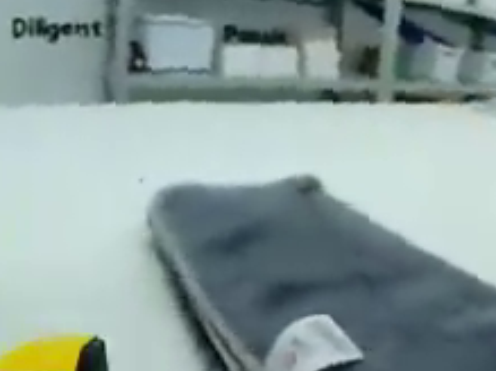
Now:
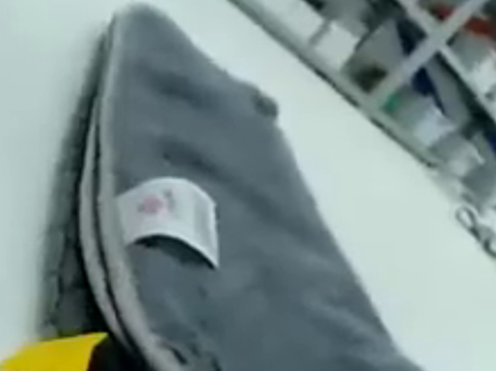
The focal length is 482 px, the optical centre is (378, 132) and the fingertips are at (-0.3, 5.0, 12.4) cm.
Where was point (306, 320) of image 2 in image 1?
[453, 341]
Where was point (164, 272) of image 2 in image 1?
out of view
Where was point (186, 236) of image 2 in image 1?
[329, 360]
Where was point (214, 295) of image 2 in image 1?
out of view
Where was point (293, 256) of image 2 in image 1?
[412, 300]
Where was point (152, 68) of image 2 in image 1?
[212, 239]
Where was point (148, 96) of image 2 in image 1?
[225, 266]
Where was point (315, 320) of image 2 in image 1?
[458, 337]
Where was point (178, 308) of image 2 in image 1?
out of view
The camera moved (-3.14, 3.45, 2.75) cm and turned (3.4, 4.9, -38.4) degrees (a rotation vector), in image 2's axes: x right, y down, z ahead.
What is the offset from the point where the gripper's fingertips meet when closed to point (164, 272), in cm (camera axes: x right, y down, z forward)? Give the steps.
Match in image 1: out of view, so can't triangulate
Depth ≈ 14.5 cm
Right of the camera ≈ -7.2 cm
Down from the camera ≈ 4.7 cm
From the fingertips = (right, down, depth) - fingertips = (-7.2, 4.7, 14.5) - (-0.3, 5.0, 12.4) = (-6.9, -0.3, 2.1) cm
Would closing now pinch that exact spot? no
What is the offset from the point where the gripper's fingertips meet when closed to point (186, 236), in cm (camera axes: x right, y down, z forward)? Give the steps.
Match in image 1: (329, 360)
Lens distortion: too large to triangulate
Depth ≈ 16.3 cm
Right of the camera ≈ -7.0 cm
Down from the camera ≈ 3.8 cm
From the fingertips = (right, down, depth) - fingertips = (-7.0, 3.8, 16.3) - (-0.3, 5.0, 12.4) = (-6.7, -1.2, 3.9) cm
Would closing now pinch that exact spot? no
